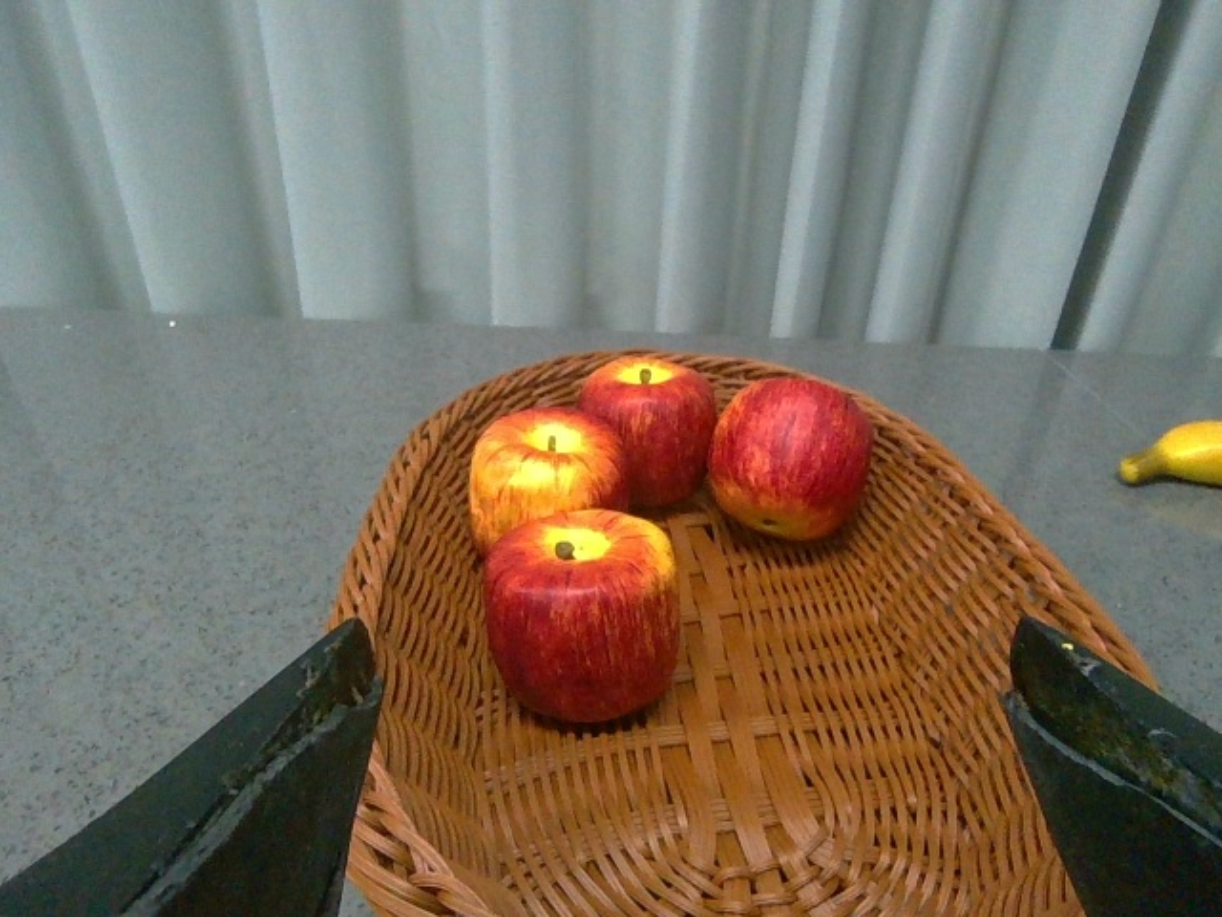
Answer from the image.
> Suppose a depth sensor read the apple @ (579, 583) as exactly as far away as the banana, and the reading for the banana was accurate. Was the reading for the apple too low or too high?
Too high
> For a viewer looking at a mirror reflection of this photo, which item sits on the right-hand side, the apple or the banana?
The apple
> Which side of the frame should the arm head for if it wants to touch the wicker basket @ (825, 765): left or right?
Right
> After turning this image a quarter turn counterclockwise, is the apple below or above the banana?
Below
